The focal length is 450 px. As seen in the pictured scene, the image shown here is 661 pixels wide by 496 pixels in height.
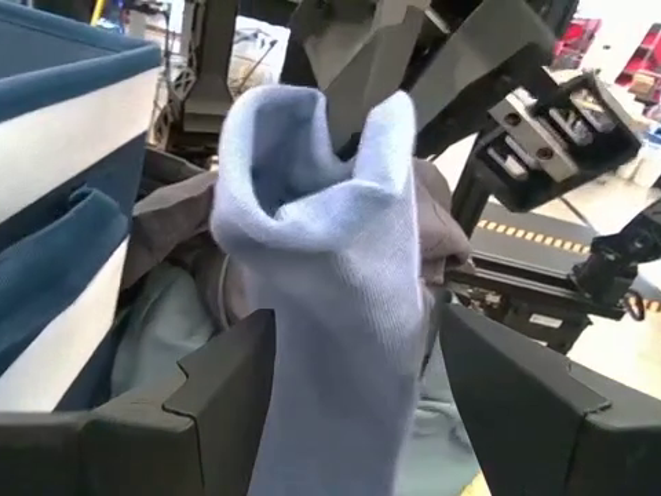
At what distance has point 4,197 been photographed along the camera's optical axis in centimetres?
11.5

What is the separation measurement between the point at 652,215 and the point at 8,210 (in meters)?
0.687

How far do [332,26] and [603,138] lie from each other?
116mm

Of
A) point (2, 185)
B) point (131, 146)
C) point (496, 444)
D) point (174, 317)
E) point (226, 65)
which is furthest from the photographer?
point (226, 65)

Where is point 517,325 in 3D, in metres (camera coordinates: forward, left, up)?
(0.635, -0.264, -0.111)

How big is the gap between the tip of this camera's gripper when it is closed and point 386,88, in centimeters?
6.6

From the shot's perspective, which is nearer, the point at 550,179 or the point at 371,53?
the point at 371,53

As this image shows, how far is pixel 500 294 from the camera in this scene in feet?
2.006

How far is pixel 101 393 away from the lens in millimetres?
274

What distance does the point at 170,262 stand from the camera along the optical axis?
1.053 ft

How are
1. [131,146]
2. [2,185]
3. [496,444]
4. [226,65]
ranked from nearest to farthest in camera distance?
[496,444]
[2,185]
[131,146]
[226,65]

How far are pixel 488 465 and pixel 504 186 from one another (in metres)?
0.153

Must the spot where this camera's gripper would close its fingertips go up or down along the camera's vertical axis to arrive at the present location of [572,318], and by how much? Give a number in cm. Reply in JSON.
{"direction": "down", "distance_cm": 8.0}

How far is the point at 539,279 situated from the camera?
636 mm

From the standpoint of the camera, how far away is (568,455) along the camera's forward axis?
62 mm

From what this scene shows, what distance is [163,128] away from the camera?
517 millimetres

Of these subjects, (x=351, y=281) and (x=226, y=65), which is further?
(x=226, y=65)

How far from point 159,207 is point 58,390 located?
11.6cm

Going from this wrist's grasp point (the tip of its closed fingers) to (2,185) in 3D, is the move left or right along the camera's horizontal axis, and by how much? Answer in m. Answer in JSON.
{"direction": "left", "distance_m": 0.093}

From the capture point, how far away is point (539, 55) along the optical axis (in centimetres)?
15.1

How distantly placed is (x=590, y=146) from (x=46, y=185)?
7.92 inches

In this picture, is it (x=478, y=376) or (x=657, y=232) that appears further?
(x=657, y=232)

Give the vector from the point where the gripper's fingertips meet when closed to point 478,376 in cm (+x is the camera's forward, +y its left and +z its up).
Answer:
(-2.2, -2.1, -0.5)

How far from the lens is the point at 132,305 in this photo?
307 millimetres

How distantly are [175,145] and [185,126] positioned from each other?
0.027 m

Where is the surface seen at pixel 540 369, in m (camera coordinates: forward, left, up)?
(0.072, -0.034, -0.020)

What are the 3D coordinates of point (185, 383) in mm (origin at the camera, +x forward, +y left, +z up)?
(66, 22, -20)
